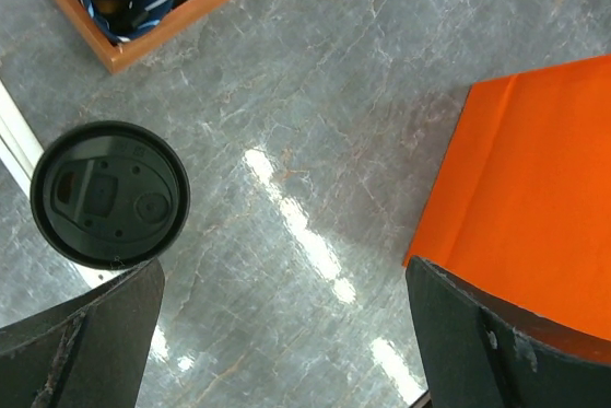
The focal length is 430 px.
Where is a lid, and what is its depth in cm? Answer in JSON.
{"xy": [110, 186], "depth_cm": 24.2}
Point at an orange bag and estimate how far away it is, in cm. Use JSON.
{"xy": [526, 219], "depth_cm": 33.3}
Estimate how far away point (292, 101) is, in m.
0.383
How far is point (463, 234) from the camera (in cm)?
38.6
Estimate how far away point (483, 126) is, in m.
0.415
